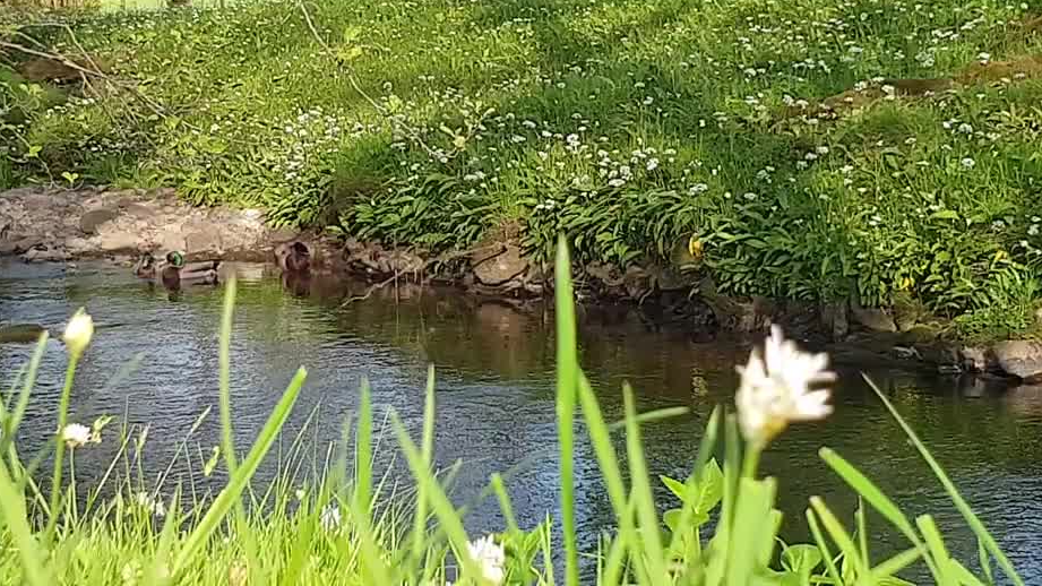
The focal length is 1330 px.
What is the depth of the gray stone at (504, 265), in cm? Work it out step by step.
Edge pixels: (475, 280), (522, 251)
Actual span ≈ 38.2 cm
Span in the image = √((522 - 475)² + (280 - 251)²) = 55 px
Depth = focal length · actual span / span in the image = 1330 · 38.2 / 55 = 923.7 cm
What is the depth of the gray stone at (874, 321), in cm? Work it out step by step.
Edge pixels: (852, 317), (894, 321)
Actual span ≈ 23.6 cm
Span in the image = √((894 - 852)² + (321 - 317)²) = 42 px
Depth = focal length · actual span / span in the image = 1330 · 23.6 / 42 = 747.3 cm
